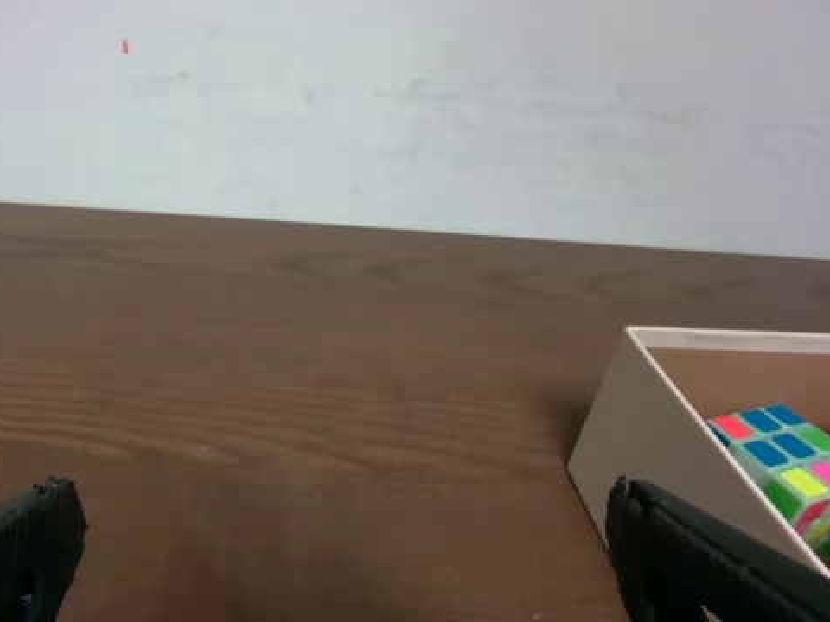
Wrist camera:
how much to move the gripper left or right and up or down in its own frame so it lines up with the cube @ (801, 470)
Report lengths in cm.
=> 21.6 cm to the right; 10.9 cm down.
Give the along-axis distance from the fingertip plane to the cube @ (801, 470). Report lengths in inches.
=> Approximately 5.1 in.
